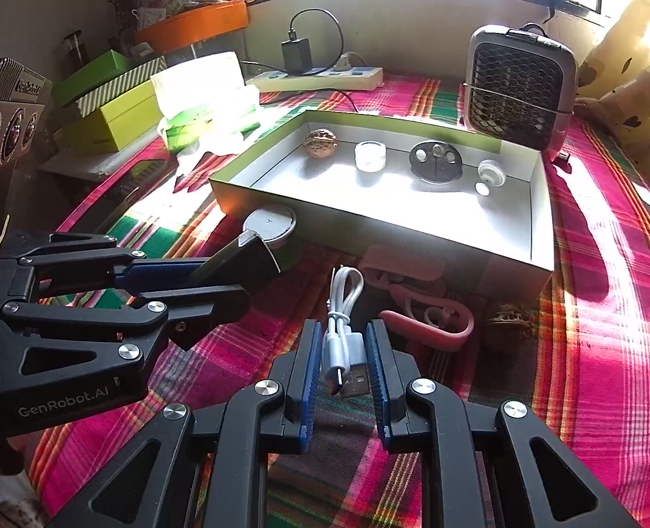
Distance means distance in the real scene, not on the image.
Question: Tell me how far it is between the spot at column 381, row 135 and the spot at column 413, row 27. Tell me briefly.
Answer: My estimate is 15.6 inches.

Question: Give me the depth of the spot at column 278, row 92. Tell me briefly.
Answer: The depth is 18.9 inches.

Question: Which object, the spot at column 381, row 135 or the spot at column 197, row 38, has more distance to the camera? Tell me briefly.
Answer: The spot at column 197, row 38 is further.

